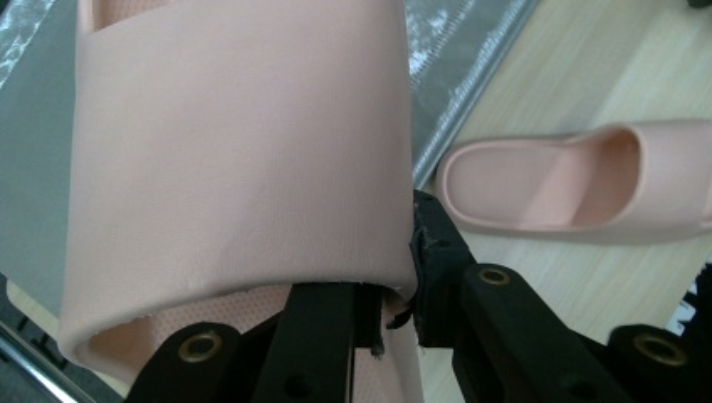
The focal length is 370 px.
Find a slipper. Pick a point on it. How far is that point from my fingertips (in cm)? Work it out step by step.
Where the fingertips would meet: at (387, 225), depth ≈ 11.4 cm
Slipper: at (608, 185), depth ≈ 30.4 cm
Forward = object depth − fingertip depth = 30.4 − 11.4 = 19.0 cm
Right of the fingertips ≈ 20.3 cm
Down from the fingertips ≈ -2.1 cm
Total distance = √(forward² + right² + down²) = √(19.0² + 20.3² + (-2.1)²) = 27.9 cm
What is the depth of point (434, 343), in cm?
8.1
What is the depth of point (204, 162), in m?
0.082
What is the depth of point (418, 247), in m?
0.088
